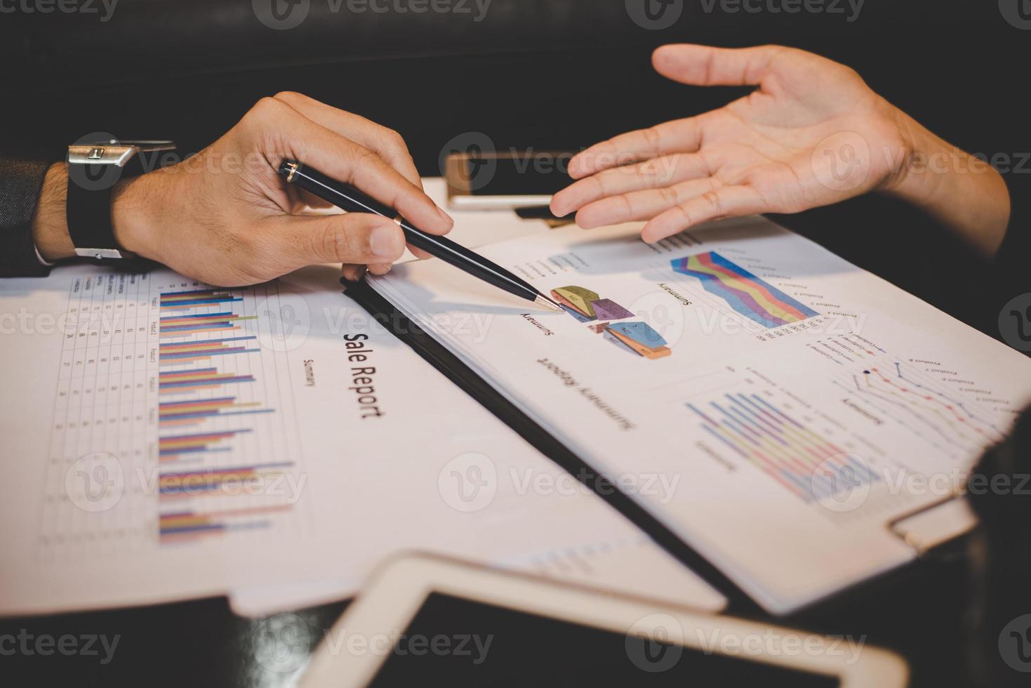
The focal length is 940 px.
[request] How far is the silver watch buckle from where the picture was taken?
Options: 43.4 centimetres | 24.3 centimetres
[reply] 43.4 centimetres
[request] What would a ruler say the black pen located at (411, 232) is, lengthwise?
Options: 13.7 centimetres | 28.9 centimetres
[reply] 13.7 centimetres
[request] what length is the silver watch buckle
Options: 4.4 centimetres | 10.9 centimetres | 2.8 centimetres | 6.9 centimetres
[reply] 2.8 centimetres
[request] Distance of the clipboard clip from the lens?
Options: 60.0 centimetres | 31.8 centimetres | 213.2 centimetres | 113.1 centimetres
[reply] 31.8 centimetres
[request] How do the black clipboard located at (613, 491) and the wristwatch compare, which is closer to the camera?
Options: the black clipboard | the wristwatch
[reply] the black clipboard
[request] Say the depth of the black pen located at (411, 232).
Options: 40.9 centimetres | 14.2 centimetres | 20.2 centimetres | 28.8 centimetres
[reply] 40.9 centimetres
